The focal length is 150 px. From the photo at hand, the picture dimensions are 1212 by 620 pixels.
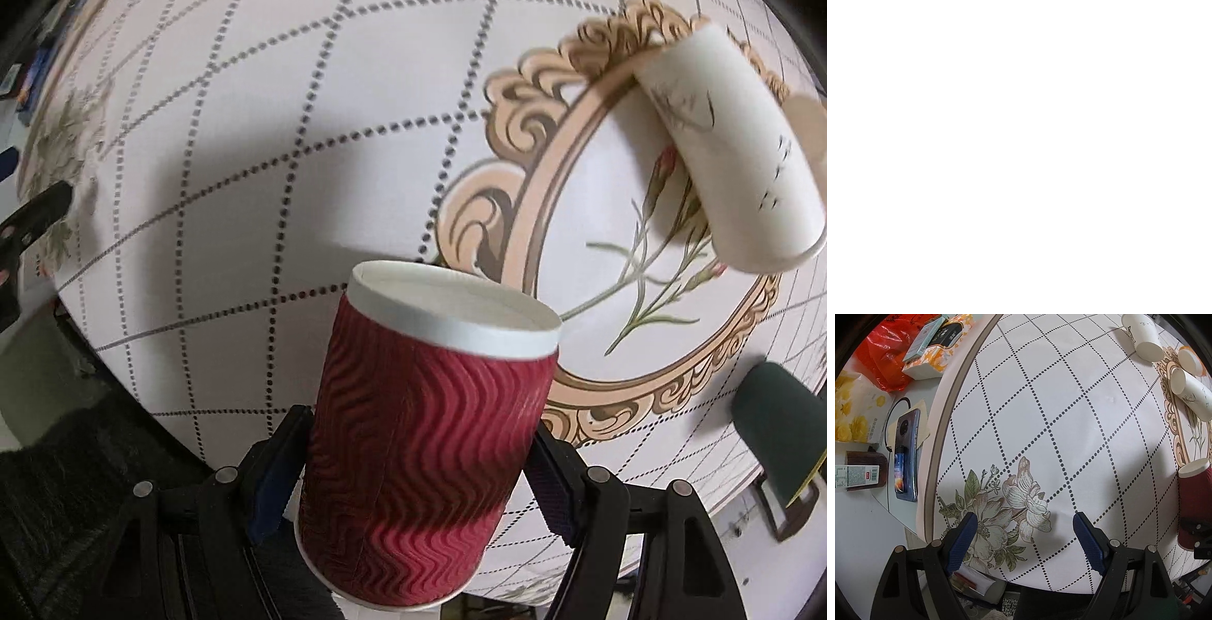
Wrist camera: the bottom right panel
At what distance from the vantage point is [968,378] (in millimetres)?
171

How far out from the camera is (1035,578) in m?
0.16

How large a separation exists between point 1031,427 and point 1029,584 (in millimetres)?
207

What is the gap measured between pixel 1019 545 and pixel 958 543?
106 mm

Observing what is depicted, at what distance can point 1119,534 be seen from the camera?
0.14 m

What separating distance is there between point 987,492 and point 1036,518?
65 millimetres

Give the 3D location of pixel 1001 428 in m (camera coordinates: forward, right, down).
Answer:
(0.163, -0.027, -0.054)

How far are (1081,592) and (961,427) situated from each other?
0.29m

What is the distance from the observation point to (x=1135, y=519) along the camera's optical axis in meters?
0.14

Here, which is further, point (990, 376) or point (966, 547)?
point (990, 376)

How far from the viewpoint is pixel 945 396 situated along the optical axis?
6.90 inches

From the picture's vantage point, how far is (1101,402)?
0.467 feet

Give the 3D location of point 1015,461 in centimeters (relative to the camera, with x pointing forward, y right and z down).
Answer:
(16.1, -1.0, -1.4)

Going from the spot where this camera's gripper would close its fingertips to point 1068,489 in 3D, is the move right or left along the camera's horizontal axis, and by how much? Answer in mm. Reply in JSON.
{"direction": "right", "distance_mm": 48}

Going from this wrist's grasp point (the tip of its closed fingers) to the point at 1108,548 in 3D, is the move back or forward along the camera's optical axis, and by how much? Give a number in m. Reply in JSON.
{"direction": "back", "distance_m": 0.066}

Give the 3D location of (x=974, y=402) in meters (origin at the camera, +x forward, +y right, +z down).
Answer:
(0.169, -0.067, -0.096)

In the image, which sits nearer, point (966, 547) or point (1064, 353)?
point (966, 547)

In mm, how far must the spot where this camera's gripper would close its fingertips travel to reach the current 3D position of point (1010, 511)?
37

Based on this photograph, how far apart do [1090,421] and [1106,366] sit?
10.1 centimetres

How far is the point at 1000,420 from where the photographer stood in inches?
6.42

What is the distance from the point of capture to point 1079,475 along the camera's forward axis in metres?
0.15

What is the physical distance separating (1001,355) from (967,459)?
0.17 metres

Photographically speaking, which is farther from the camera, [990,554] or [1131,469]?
[990,554]

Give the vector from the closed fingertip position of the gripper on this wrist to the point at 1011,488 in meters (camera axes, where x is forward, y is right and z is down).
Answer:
(0.032, -0.014, -0.019)

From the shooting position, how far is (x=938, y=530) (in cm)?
18.3
